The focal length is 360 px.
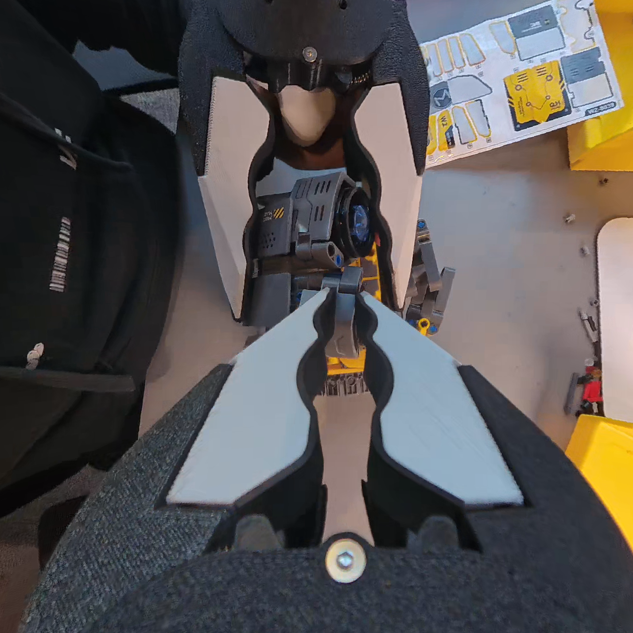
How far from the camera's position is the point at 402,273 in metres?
0.172

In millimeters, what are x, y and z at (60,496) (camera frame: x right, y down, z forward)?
(-662, 481, 1001)

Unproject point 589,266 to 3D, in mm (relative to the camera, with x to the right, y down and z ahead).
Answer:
(290, -51, 348)

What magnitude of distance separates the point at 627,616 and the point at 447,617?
26mm

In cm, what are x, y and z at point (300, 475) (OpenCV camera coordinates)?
(-0.2, 3.1, 6.8)

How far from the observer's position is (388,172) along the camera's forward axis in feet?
0.537

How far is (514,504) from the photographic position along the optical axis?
5.9 cm

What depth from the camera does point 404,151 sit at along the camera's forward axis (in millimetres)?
163

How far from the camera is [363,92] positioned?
0.570 ft

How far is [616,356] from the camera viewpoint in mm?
334

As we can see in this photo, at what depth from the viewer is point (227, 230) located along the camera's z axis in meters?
0.163

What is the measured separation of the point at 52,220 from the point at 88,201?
35mm

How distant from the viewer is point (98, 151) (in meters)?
0.303

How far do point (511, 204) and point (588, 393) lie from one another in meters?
0.209

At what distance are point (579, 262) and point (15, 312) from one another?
47.3cm

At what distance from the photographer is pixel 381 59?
15.9cm

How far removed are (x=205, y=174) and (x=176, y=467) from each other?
129mm

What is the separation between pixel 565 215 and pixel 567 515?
40.0 cm
